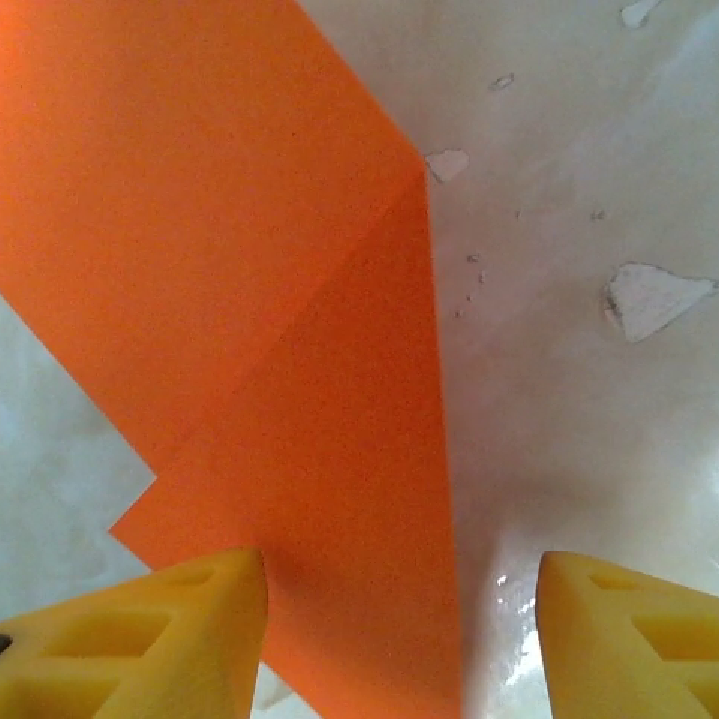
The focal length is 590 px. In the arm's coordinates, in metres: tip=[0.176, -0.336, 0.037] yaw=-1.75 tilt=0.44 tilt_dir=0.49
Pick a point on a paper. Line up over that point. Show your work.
Paper: pixel (226, 225)
Going straight down, the gripper lands at: (434, 524)
Gap right in the image: about -0.045 m
Gap up in the image: about 0.060 m
Image right, in the arm's axes = (cos(yaw), sin(yaw)) = (cos(-1.75), sin(-1.75)) = (-0.178, -0.984)
Image up, in the arm's axes = (-sin(yaw), cos(yaw)) = (0.984, -0.178)
Move = gap right * image right + gap up * image up = -0.045 * (-0.178, -0.984) + 0.060 * (0.984, -0.178) = (0.067, 0.034) m
New position = tip + move = (0.176, -0.336) + (0.067, 0.034) = (0.243, -0.302) m
Length of the move = sqrt(0.067^2 + 0.034^2) = 0.075 m
Lined up already (within 0.02 m)? 0.075 >= 0.02, so no
